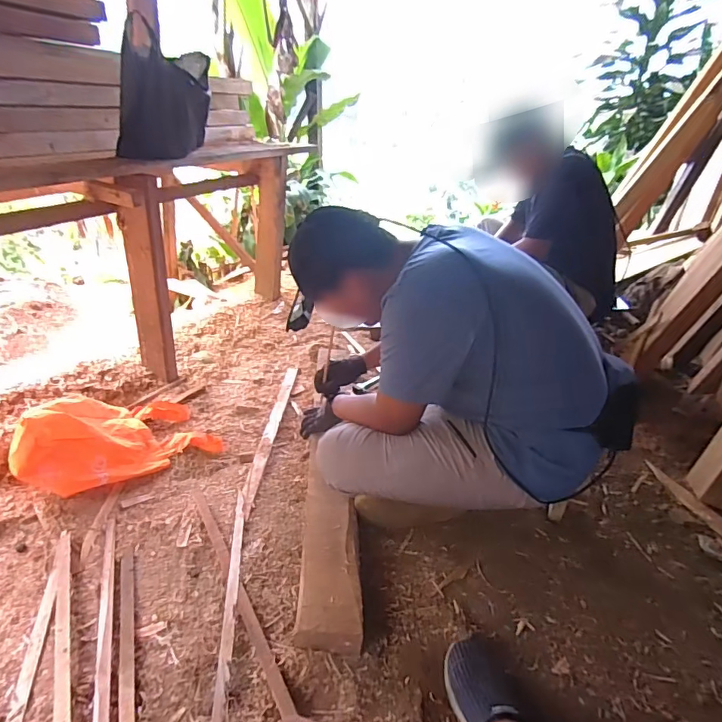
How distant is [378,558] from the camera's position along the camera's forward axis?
105.1 cm

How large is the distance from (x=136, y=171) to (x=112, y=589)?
3.479 feet

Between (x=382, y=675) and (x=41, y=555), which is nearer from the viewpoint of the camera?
(x=382, y=675)

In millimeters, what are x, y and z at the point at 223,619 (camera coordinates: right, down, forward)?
(-265, 496, 868)

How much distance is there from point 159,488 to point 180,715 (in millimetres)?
589

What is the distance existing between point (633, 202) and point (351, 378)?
1.718 m

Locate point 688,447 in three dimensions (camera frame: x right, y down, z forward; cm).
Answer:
(94.2, 25.3, 140.0)

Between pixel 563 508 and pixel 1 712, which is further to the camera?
pixel 563 508

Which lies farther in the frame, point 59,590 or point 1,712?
point 59,590

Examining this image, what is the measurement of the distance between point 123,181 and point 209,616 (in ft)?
3.727

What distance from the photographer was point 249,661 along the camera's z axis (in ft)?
2.672

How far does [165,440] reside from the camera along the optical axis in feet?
4.474

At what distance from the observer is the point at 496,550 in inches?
43.25

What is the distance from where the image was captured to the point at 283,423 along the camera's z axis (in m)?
1.485

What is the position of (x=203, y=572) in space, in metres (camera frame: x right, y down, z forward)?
(-0.339, 0.455, 0.974)

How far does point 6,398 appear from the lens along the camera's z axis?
1.244 m

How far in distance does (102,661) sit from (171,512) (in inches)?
14.84

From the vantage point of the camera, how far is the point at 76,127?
1.364m

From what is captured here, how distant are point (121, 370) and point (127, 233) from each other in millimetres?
458

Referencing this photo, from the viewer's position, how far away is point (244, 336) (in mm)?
2004

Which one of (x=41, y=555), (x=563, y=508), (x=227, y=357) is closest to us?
(x=41, y=555)

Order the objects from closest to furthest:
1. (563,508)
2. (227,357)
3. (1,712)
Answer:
(1,712)
(563,508)
(227,357)

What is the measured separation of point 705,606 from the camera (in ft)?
3.349
